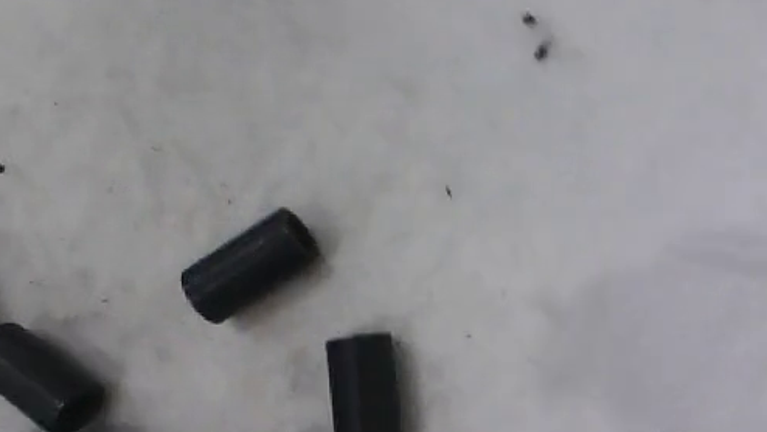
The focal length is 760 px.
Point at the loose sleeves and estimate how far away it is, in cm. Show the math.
Position in the image: (365, 400)
Opposite edges: (330, 404), (402, 398)
Size in the image = √((402 − 330)² + (404 − 398)²) = 72 px
Physical size ≈ 1.8 cm
Distance = focal length × physical size / size in the image = 760 × 1.8 / 72 = 19.0 cm
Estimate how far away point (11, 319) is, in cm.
21.9
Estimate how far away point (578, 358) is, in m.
0.197
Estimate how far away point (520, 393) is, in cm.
19.9
